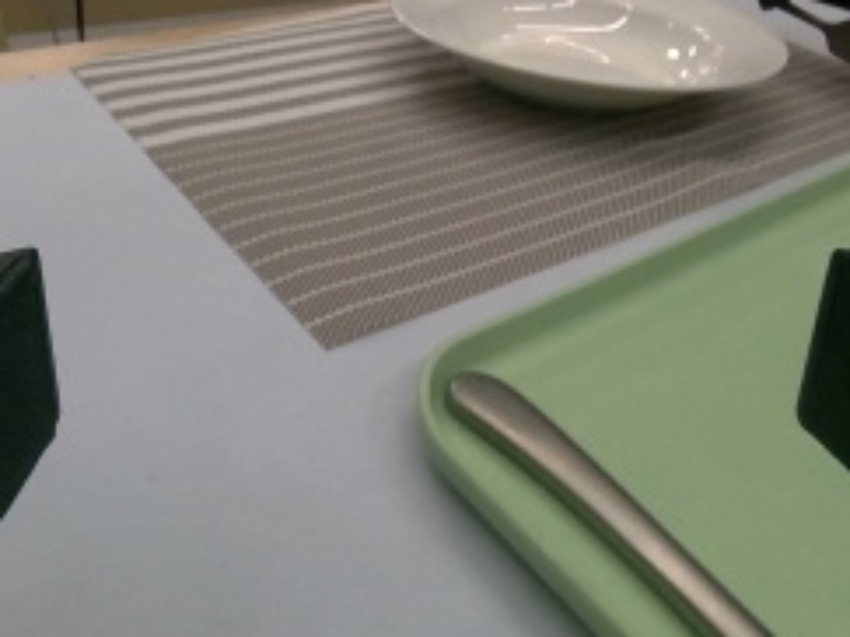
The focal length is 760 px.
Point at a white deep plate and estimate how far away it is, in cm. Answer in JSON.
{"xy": [599, 43], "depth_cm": 46.8}
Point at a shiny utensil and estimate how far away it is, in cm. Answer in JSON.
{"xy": [498, 411], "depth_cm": 20.1}
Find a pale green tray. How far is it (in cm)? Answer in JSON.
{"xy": [659, 358], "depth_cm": 23.3}
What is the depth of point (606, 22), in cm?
47.7
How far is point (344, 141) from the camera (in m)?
0.354
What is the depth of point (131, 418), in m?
0.205
